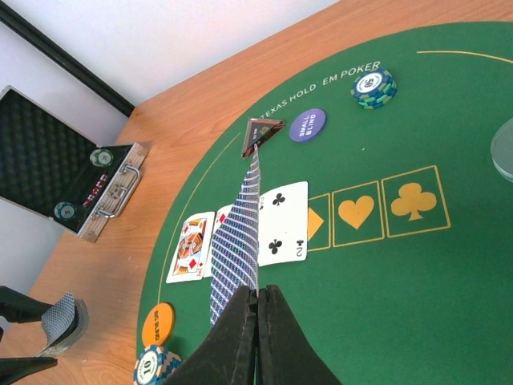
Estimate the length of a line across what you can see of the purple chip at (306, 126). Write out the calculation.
Real span ≈ 4.6 cm
Edge pixels: (293, 140), (322, 111)
Span in pixels = √((322 − 293)² + (140 − 111)²) = 41 px
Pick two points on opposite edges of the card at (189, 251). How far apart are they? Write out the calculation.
Real span ≈ 8.6 cm
Edge pixels: (183, 281), (198, 213)
Span in pixels = √((198 − 183)² + (281 − 213)²) = 70 px
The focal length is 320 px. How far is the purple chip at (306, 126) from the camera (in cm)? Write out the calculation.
Distance from the camera = focal length × real span ÷ span in pixels = 320 × 4.6 ÷ 41 = 35.9 cm
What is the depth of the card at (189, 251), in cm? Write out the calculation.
Distance from the camera = focal length × real span ÷ span in pixels = 320 × 8.6 ÷ 70 = 39.3 cm
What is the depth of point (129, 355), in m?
0.355
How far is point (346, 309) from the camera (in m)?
0.230
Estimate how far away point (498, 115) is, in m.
0.234
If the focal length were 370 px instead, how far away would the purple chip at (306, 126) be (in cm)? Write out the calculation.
Distance from the camera = focal length × real span ÷ span in pixels = 370 × 4.6 ÷ 41 = 41.5 cm
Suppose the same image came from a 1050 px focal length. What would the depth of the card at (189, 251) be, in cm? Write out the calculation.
Distance from the camera = focal length × real span ÷ span in pixels = 1050 × 8.6 ÷ 70 = 129.0 cm
